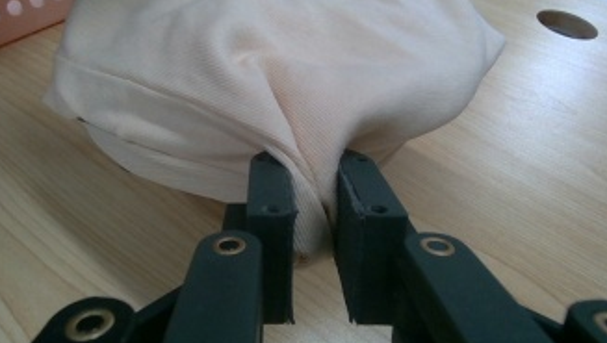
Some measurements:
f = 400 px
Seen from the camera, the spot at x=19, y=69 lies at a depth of 23.2 centimeters.
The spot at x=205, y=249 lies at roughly 6.9 centimeters from the camera.
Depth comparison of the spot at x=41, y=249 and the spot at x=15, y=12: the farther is the spot at x=15, y=12.
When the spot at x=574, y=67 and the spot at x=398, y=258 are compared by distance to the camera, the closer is the spot at x=398, y=258.
